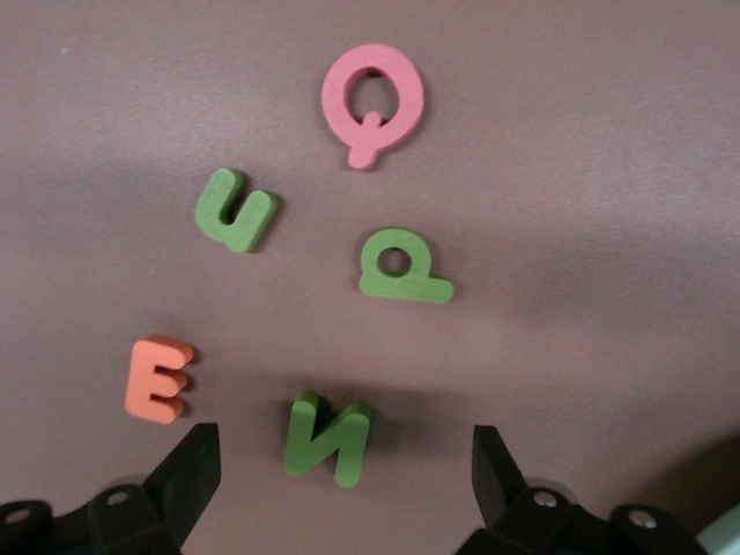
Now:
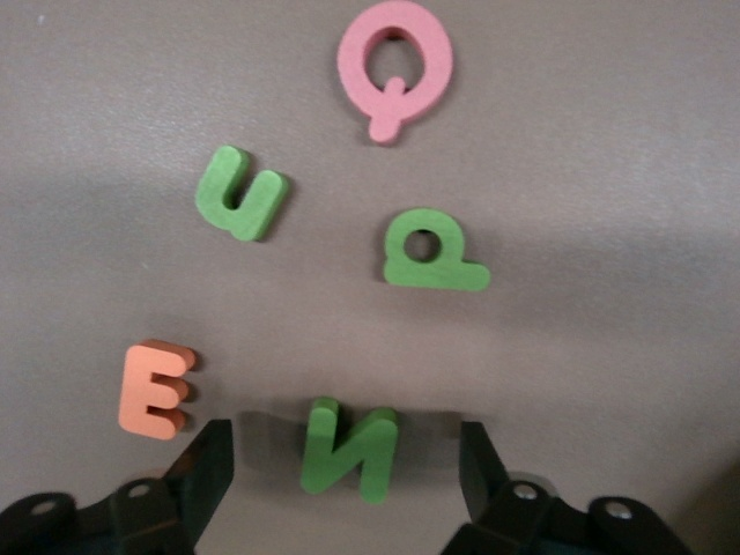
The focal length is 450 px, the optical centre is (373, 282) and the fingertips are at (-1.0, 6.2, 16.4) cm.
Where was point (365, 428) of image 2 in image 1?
[341, 421]
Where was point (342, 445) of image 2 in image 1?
[320, 435]
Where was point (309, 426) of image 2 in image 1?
[291, 418]
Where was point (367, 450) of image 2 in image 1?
[342, 440]
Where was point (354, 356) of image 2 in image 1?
[333, 356]
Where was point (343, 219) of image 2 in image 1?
[326, 234]
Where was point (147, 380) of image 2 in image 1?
[151, 372]
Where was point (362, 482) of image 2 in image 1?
[338, 467]
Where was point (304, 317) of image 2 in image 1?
[290, 320]
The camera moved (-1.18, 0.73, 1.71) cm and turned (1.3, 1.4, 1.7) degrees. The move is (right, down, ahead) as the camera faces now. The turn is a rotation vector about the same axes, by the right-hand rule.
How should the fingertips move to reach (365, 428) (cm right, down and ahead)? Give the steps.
In image 1: (341, 421)
Lens distortion: small
Corrected for the turn = (341, 421) rotated by (-1.3, -1.4, -1.7) degrees = (334, 434)
Shift in x = 334 - 365 = -31 px
Pixels from centre = 334 - 373 = -39 px
Depth = (focal length × move right - pixels from centre × move ahead) / shift = (450 × (-1.18) - (-39) × 1.71) / (-31) = (-531 - (-66.69)) / (-31) = -464.31 / (-31) = 15.0 cm
Right of the camera = (x - centre x) × depth / focal length = (365 - 373) × 15.0 / 450 = -0.3 cm
Down from the camera = (y - centre y) × depth / focal length = (428 - 282) × 15.0 / 450 = 4.9 cm
From the fingertips = (right, down, depth) - fingertips = (-0.3, 4.9, 15.0) - (-1.0, 6.2, 16.4) = (0.7, -1.3, -1.4) cm
If I closed now, would that point be between the fingertips? maybe
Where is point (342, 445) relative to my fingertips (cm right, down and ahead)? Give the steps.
In image 1: (320, 435)
Lens distortion: small
Corrected for the turn = (320, 435) rotated by (-1.3, -1.4, -1.7) degrees = (313, 449)
Shift in x = 313 - 342 = -29 px
Pixels from centre = 313 - 373 = -60 px
Depth = (focal length × move right - pixels from centre × move ahead) / shift = (450 × (-1.18) - (-60) × 1.71) / (-29) = (-531 - (-102.6)) / (-29) = -428.4 / (-29) = 14.8 cm
Right of the camera = (x - centre x) × depth / focal length = (342 - 373) × 14.8 / 450 = -1.0 cm
Down from the camera = (y - centre y) × depth / focal length = (445 - 282) × 14.8 / 450 = 5.4 cm
From the fingertips = (right, down, depth) - fingertips = (-1.0, 5.4, 14.8) - (-1.0, 6.2, 16.4) = (0.0, -0.8, -1.6) cm
If I closed now, would that point be between the fingertips? yes
